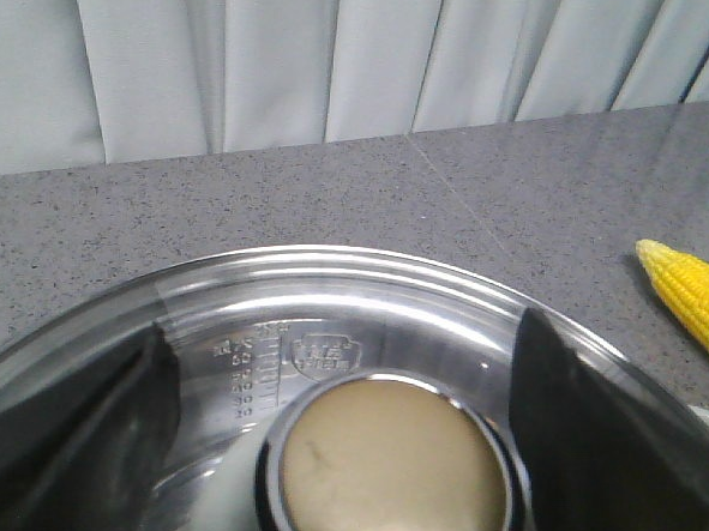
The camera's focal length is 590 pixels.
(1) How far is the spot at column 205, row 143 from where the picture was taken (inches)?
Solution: 19.6 inches
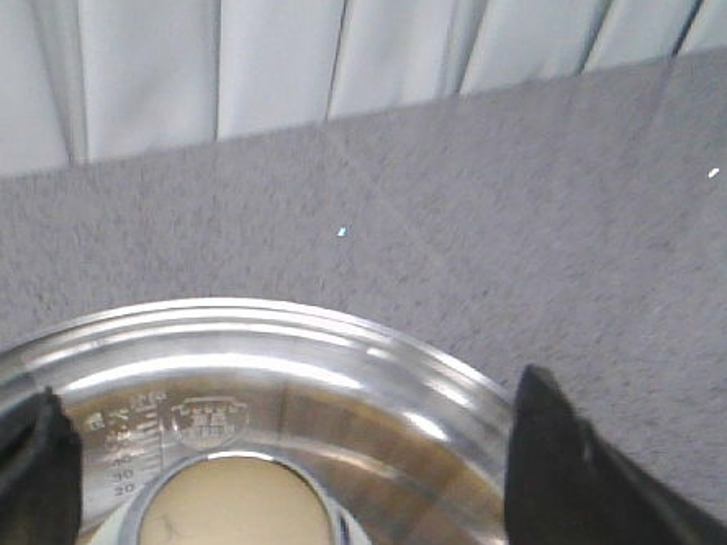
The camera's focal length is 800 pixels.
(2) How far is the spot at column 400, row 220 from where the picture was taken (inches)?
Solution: 21.8 inches
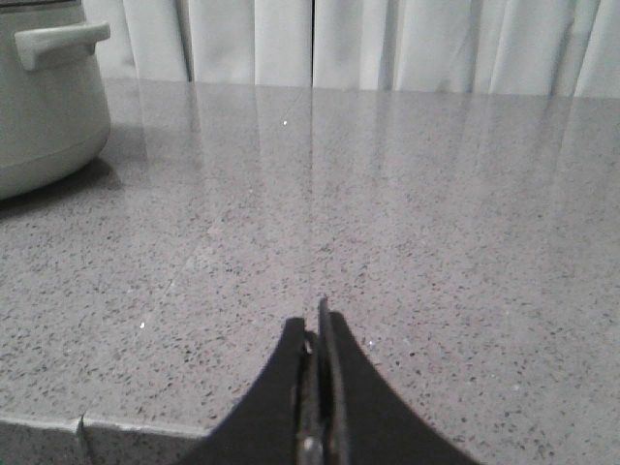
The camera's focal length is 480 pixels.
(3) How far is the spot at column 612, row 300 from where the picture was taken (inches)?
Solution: 10.4 inches
